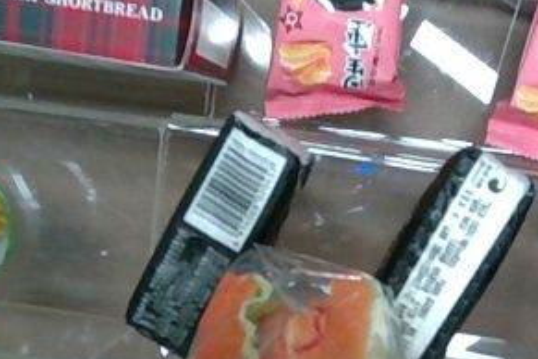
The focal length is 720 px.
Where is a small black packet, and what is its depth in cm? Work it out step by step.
Location: (457, 235)
Edges: (398, 235), (484, 288)
Size in pixels = √((484 − 398)² + (288 − 235)²) = 101 px
Actual size ≈ 3.1 cm
Distance from the camera = focal length × actual size ÷ size in pixels = 720 × 3.1 ÷ 101 = 22.1 cm
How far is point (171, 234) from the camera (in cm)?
21.7
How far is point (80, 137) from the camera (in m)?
0.35
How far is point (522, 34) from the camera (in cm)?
33.5
